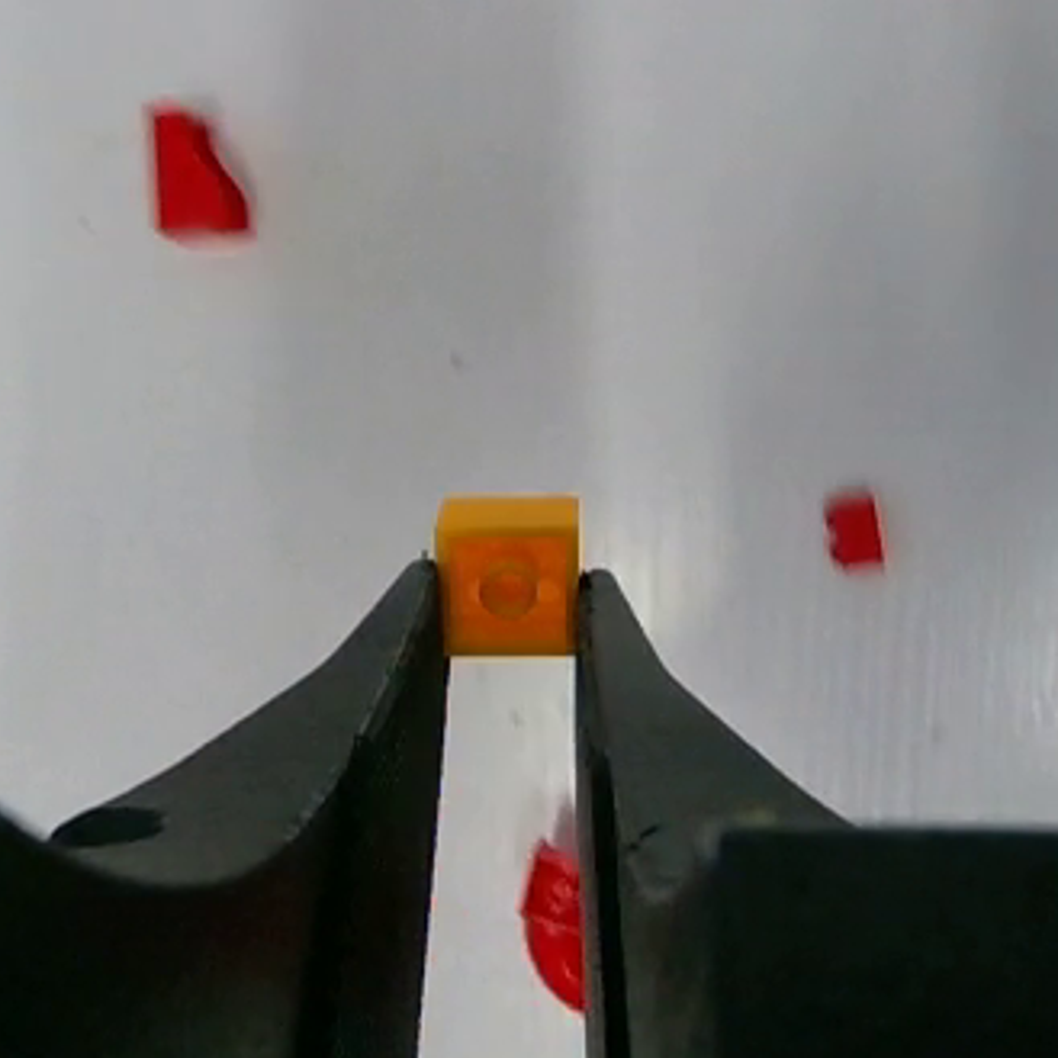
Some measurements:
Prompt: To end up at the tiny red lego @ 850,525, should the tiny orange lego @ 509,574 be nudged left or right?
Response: Right

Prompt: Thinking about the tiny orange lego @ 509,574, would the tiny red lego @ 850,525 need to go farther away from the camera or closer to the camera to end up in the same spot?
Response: Closer

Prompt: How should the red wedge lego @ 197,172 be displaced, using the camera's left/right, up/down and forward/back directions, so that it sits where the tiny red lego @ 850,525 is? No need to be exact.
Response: 158 mm right, 87 mm down and 28 mm back

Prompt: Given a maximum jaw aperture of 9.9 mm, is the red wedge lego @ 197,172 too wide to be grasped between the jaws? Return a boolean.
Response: True

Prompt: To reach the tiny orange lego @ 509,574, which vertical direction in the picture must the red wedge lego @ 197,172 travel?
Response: Down

